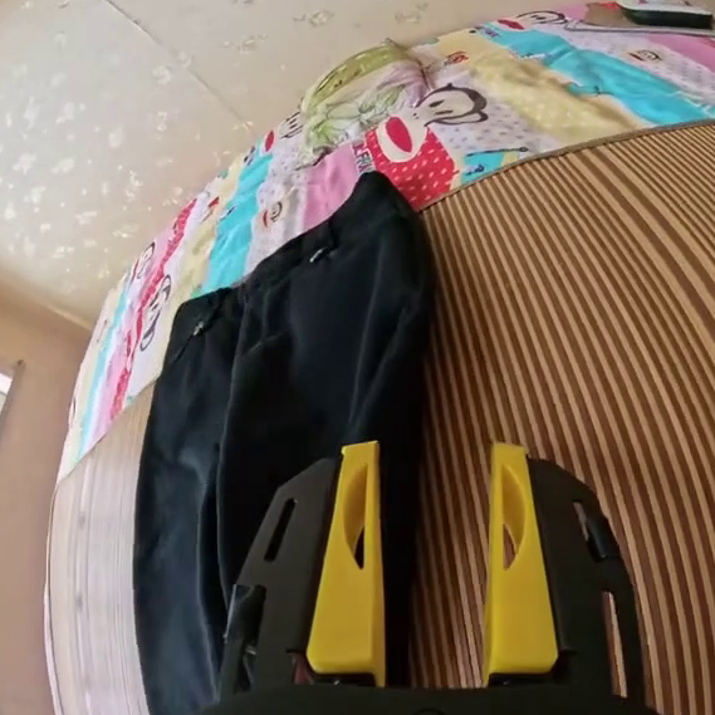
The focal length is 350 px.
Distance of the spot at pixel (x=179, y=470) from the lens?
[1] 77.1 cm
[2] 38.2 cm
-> [2]
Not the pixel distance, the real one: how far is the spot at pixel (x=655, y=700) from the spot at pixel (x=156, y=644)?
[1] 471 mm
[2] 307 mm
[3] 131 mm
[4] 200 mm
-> [1]
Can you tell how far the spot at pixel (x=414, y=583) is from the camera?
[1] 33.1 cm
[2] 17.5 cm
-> [2]
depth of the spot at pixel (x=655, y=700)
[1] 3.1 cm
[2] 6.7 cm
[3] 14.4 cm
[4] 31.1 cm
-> [2]
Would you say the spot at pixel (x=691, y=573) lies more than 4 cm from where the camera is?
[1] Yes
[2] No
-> [1]
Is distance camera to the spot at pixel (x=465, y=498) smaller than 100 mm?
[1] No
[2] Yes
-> [1]
